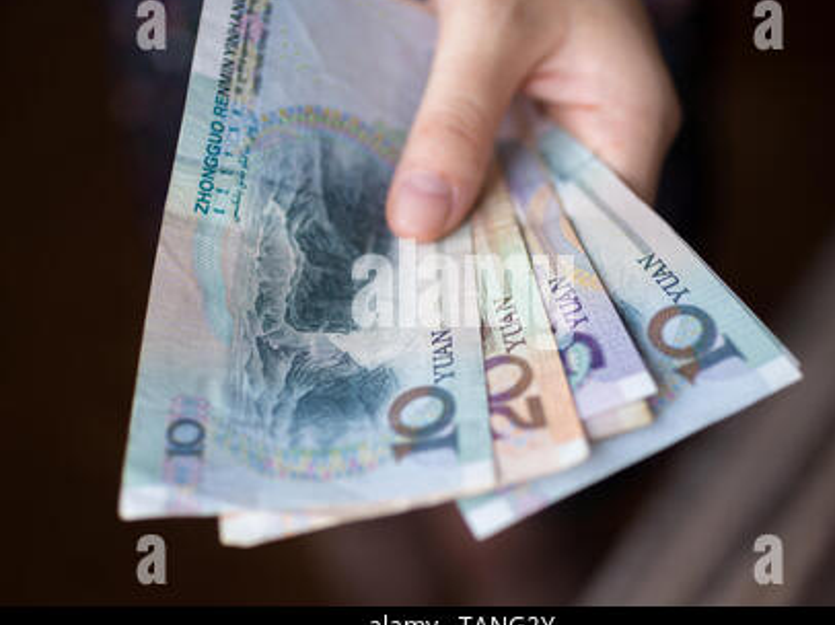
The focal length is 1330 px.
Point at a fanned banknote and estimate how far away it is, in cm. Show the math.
Position in the image: (659, 323)
Endpoints: (638, 459), (655, 212)
Size in the image = √((655 - 638)² + (459 - 212)²) = 248 px
True size ≈ 4.8 cm
Depth = focal length × true size / size in the image = 1330 × 4.8 / 248 = 25.7 cm
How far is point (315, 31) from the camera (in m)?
0.290
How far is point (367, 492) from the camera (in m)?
0.236
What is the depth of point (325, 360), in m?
0.258
